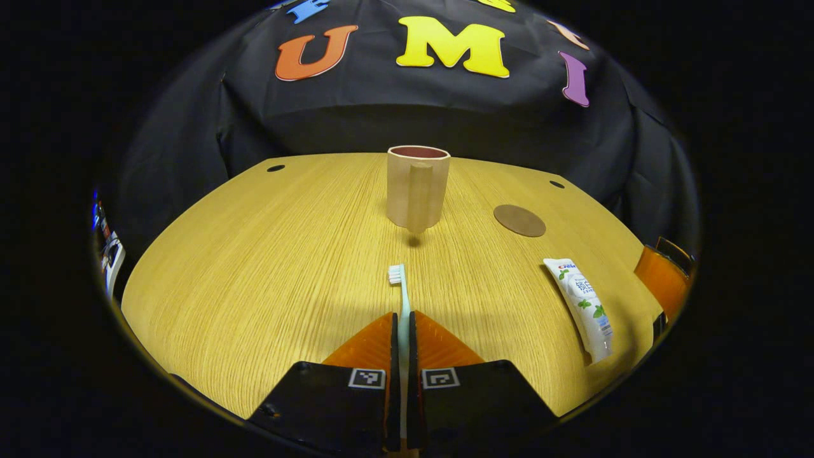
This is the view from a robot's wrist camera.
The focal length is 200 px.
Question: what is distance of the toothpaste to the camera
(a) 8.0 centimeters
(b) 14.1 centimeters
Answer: b

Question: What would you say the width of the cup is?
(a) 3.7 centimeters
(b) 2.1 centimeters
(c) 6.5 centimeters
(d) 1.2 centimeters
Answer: c

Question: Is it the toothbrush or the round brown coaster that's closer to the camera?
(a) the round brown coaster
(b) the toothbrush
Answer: b

